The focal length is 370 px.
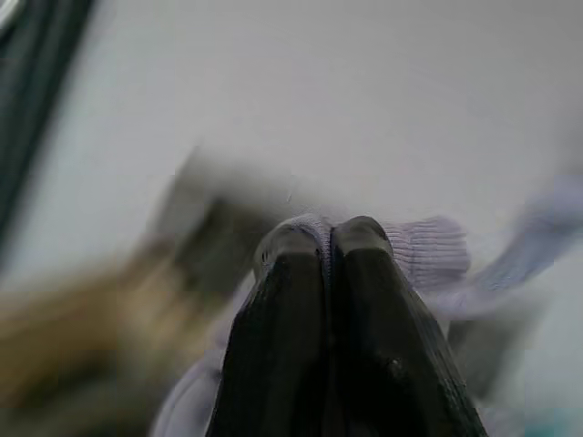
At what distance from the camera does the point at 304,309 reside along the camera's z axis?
61 millimetres

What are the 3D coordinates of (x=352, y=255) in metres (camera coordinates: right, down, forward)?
(0.012, 0.008, 0.073)

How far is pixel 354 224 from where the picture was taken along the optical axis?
0.091 metres

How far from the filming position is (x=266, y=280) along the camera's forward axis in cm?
6.8

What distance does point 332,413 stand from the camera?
0.225ft

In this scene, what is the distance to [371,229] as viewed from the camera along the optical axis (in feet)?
0.284

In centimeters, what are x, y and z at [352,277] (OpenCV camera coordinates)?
(1.1, 1.2, 6.9)

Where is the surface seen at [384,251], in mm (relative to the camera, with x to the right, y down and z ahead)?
(19, 8, 75)

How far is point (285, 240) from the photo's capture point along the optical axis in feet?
0.266

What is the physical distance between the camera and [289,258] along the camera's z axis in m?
0.071

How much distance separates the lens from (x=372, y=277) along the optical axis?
67mm

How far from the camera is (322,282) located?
68 millimetres
